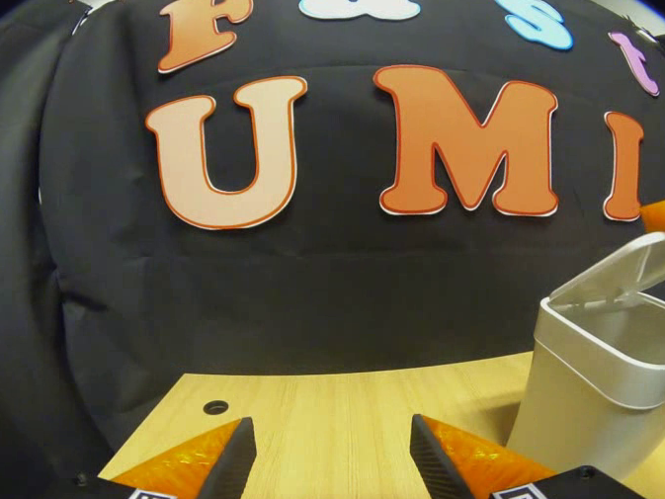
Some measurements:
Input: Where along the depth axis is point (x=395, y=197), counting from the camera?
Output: The distance from the camera to point (x=395, y=197) comes out to 523 millimeters.
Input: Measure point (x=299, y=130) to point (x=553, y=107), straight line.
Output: Between point (x=299, y=130) and point (x=553, y=107), the distance is 494 millimeters.
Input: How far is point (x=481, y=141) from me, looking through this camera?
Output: In camera coordinates, point (x=481, y=141) has a depth of 486 millimeters.
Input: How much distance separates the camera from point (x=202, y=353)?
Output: The camera is separated from point (x=202, y=353) by 607 millimeters.
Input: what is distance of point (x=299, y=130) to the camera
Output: The range from the camera to point (x=299, y=130) is 487 millimeters.
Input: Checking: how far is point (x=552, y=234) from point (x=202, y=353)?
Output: Straight-line distance, point (x=552, y=234) to point (x=202, y=353): 793 millimeters.
